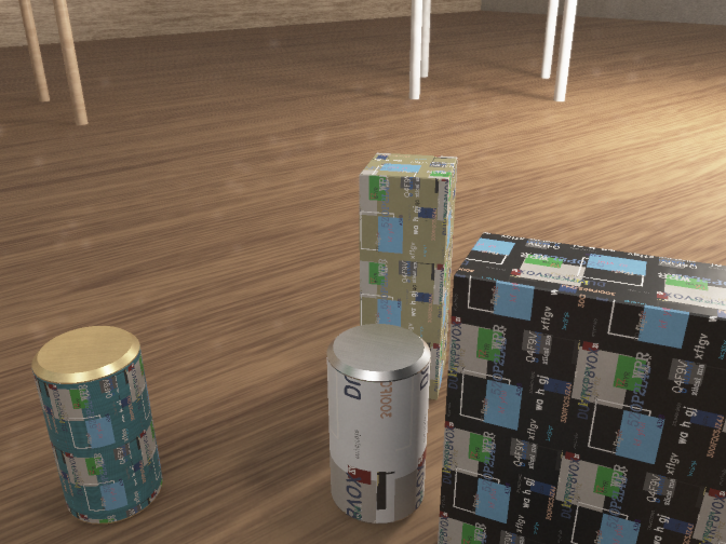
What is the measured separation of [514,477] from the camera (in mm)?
354

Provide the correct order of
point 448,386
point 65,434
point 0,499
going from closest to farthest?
point 448,386
point 65,434
point 0,499

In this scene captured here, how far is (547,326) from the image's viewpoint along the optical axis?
0.31 metres

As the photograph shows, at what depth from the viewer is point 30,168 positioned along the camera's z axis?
48.51 inches

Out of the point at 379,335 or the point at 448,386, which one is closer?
the point at 448,386

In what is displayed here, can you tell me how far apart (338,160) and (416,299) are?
77.1 cm

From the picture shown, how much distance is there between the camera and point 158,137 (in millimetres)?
1446

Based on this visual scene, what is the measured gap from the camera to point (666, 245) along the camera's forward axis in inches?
34.73

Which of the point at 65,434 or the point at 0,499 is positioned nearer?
the point at 65,434

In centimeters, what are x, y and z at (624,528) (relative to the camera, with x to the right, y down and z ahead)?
(13.2, 12.9, 34.0)

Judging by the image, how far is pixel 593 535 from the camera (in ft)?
1.15

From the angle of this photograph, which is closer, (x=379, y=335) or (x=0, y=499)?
(x=379, y=335)

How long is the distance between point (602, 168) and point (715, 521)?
0.97 metres

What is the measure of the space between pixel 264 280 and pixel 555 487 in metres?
0.51

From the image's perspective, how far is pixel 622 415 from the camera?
31.5 centimetres

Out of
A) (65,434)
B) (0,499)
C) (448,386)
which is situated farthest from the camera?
(0,499)

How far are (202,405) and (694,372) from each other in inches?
15.72

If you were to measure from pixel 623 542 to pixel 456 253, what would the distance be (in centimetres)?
54.4

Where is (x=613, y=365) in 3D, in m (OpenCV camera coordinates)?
(0.114, 0.043, 0.307)

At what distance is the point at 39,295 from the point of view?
0.76m

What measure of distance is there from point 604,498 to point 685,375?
8.2 centimetres

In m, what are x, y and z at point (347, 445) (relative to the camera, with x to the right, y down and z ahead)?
(-0.010, 0.110, 0.424)

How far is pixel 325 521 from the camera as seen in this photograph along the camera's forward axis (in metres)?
0.45
